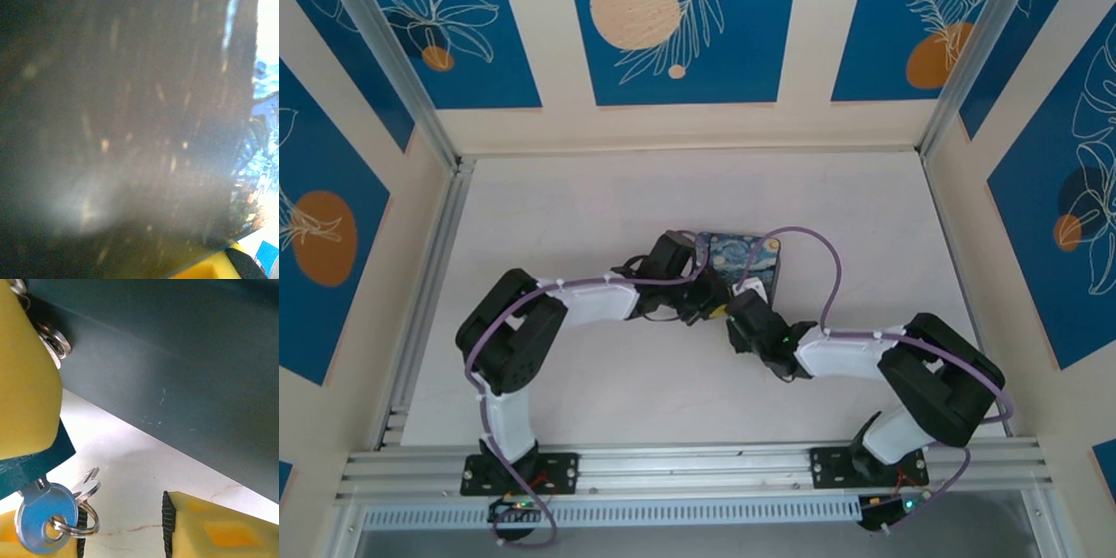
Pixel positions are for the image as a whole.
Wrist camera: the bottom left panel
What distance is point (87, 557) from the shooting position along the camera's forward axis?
107 mm

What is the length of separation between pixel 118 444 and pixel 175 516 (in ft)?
0.151

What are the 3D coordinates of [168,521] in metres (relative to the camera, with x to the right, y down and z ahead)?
(0.009, 0.031, 0.087)

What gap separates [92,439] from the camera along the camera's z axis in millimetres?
116

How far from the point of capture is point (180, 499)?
0.085 m

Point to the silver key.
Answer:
[41,516]

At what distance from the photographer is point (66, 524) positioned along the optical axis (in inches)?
2.67

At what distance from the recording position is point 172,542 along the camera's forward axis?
83mm

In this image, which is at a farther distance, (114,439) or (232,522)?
(114,439)

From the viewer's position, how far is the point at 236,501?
0.115 meters

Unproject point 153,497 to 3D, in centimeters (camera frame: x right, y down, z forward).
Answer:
(0.6, 3.2, 11.3)

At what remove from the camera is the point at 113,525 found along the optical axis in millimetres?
110

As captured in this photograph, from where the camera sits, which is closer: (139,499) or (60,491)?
(60,491)

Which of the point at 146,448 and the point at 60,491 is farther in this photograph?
the point at 146,448

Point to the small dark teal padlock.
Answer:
(3,477)

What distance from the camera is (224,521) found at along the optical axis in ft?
0.243

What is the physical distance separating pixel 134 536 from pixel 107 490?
0.020 m

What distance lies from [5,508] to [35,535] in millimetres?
59
